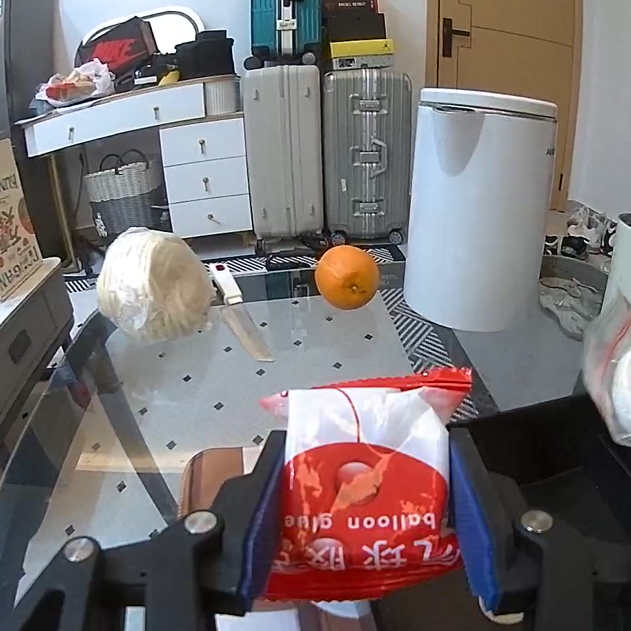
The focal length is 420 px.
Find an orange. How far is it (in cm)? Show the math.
Pixel: (347, 275)
Edges: (324, 254), (369, 299)
Size in the image = √((369 − 324)² + (299 − 254)²) = 64 px
Actual size ≈ 6.4 cm
Depth = focal length × actual size / size in the image = 420 × 6.4 / 64 = 42.0 cm
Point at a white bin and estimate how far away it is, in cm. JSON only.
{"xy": [482, 179], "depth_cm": 33.7}
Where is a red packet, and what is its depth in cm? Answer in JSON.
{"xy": [366, 447], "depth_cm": 11.0}
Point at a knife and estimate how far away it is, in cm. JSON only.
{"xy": [233, 310], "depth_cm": 43.3}
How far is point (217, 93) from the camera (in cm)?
137.2
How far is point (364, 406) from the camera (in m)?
0.116
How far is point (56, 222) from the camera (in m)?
1.559
